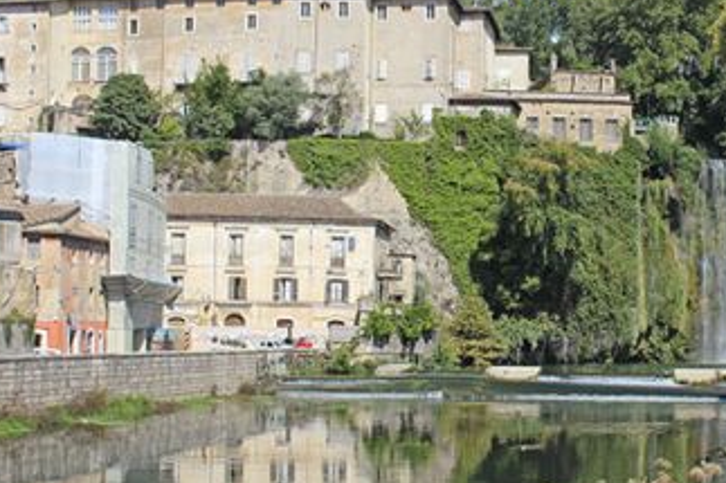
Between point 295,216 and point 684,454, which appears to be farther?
point 295,216

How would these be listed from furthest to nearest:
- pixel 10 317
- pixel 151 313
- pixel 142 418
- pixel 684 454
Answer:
pixel 151 313, pixel 10 317, pixel 142 418, pixel 684 454

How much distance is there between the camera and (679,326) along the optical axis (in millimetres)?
70888

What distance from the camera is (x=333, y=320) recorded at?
73502 mm

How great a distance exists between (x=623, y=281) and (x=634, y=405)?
77.2 feet

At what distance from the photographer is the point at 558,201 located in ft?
235

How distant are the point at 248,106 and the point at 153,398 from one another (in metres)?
36.1

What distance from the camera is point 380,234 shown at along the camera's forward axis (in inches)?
2938

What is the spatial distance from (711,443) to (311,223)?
40883mm

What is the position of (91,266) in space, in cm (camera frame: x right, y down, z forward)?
(-1059, 95, 5774)

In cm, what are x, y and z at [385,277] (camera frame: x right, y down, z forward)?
(114, 182, 7390)

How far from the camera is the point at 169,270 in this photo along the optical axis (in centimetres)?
7385

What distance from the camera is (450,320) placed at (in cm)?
7199

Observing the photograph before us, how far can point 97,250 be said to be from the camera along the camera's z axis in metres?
58.6

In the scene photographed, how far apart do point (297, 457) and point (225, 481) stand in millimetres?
4976

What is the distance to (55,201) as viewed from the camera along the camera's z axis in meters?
59.9

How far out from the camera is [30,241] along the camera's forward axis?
5297 cm

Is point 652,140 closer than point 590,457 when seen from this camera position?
No

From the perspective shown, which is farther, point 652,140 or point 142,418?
point 652,140

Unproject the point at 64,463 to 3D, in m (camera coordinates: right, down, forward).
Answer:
(-6.21, 4.63, 30.94)

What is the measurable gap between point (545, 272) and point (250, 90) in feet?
65.0

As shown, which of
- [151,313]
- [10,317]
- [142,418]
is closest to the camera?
[142,418]

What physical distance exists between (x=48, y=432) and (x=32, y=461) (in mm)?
4858
